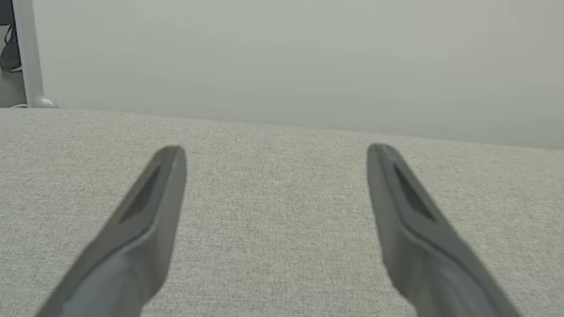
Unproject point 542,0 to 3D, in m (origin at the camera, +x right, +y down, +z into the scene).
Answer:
(0.359, -0.218, 0.631)

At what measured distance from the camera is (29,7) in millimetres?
633

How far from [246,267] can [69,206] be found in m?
0.14

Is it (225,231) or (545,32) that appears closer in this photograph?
(225,231)

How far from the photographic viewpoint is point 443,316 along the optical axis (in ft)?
0.23

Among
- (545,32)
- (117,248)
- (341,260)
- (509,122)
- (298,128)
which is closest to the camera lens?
(117,248)

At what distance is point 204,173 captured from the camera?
0.37 meters

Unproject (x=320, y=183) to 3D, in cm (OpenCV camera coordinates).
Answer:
(3.1, 2.0, 38.0)

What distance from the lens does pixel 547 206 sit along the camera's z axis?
395mm

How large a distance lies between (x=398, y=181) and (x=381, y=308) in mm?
204

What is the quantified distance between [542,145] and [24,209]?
746 millimetres

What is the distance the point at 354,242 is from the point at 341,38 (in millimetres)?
409

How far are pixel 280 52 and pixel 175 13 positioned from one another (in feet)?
0.53

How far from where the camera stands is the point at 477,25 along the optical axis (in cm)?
64.9

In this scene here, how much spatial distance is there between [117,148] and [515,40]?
1.872 ft

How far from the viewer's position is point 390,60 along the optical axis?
2.219 ft

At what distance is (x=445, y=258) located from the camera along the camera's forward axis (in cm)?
7.7

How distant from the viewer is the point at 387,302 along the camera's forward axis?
28.1 centimetres

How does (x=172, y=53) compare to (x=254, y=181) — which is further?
(x=172, y=53)

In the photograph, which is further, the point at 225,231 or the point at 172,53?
the point at 172,53

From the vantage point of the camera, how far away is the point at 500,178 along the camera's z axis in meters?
0.43

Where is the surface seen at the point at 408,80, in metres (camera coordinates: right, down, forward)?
(0.189, -0.119, 0.693)

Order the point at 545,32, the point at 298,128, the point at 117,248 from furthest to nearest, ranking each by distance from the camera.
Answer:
the point at 545,32, the point at 298,128, the point at 117,248
